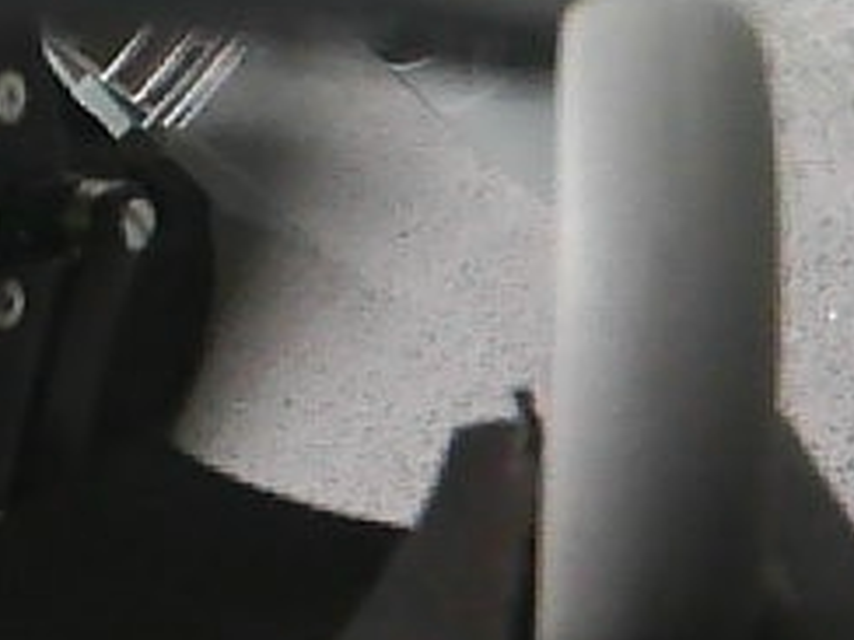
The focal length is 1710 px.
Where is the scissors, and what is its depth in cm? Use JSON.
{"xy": [656, 330], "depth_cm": 8.2}
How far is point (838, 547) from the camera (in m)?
0.09
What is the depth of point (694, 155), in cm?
8.6
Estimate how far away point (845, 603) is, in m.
0.09
